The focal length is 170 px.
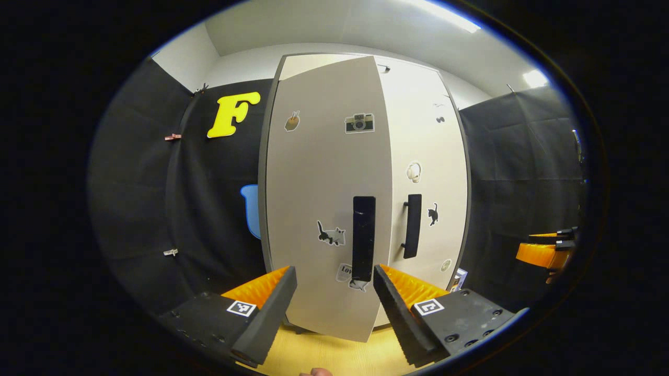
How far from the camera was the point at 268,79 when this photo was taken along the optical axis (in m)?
0.74

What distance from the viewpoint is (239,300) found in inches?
2.94

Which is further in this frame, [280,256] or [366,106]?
[280,256]

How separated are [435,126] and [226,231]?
3.084 feet

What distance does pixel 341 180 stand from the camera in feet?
0.82

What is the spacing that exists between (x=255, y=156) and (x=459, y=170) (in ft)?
2.66

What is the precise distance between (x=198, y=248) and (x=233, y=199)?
40.0 cm

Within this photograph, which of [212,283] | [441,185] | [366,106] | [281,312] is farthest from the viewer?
[212,283]

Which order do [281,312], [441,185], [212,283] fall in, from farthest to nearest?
1. [212,283]
2. [441,185]
3. [281,312]

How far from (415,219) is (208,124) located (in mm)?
1043

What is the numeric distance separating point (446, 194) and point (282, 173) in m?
0.32

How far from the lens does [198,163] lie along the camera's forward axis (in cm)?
65.5

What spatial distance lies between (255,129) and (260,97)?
0.24m

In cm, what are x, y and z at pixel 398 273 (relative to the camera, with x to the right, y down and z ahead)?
(5.7, 8.5, 12.2)

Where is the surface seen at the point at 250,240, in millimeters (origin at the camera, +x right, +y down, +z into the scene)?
(-414, 289, 722)

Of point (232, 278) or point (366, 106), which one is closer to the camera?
point (366, 106)

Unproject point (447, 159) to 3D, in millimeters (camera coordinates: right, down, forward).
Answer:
(231, -69, 278)

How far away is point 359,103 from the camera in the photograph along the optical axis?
0.779ft

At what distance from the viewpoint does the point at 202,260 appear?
624 mm

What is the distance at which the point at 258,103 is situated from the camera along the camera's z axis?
737mm

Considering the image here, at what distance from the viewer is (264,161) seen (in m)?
0.33

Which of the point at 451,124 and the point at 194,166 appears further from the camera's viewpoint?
the point at 194,166

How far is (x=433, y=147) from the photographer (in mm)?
264
